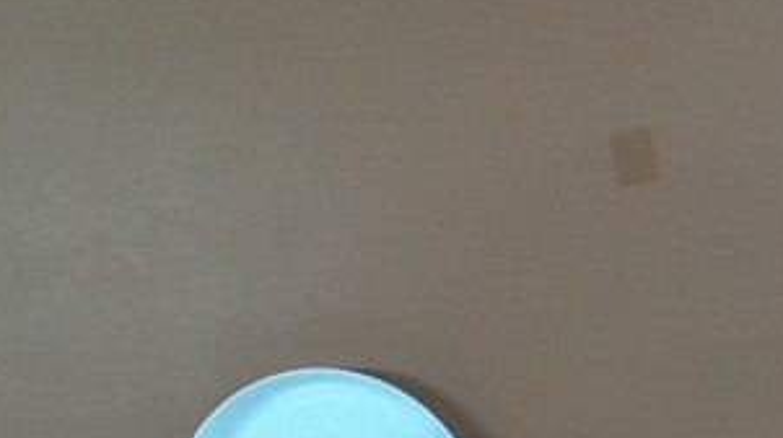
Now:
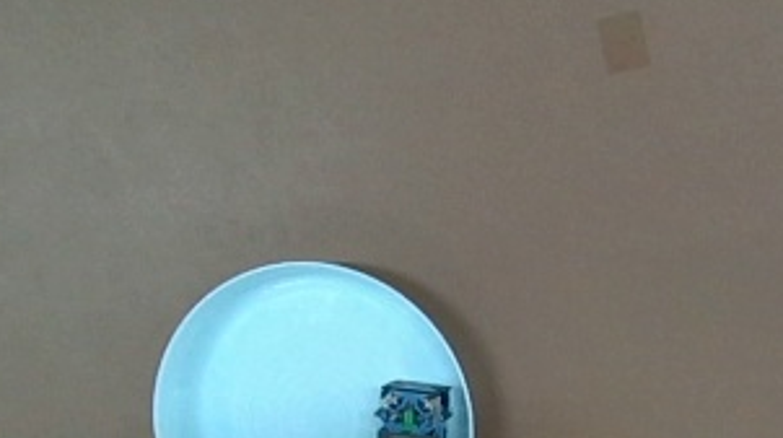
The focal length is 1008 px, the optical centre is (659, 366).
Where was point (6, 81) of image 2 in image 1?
[34, 192]
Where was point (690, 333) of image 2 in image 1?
[700, 436]
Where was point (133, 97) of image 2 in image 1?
[157, 207]
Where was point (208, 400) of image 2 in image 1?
out of view
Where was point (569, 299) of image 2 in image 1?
[580, 403]
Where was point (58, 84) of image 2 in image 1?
[84, 195]
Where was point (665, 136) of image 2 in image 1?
[674, 246]
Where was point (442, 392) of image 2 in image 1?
out of view
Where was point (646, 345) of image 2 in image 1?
out of view
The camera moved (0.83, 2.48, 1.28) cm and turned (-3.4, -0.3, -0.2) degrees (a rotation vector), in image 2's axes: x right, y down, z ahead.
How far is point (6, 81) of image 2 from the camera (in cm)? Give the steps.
Match in image 1: (34, 192)
Lens distortion: too large to triangulate
Depth by eye: about 56.6 cm
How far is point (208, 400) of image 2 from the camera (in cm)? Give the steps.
Match in image 1: out of view, so can't triangulate
Depth by eye: about 58.0 cm
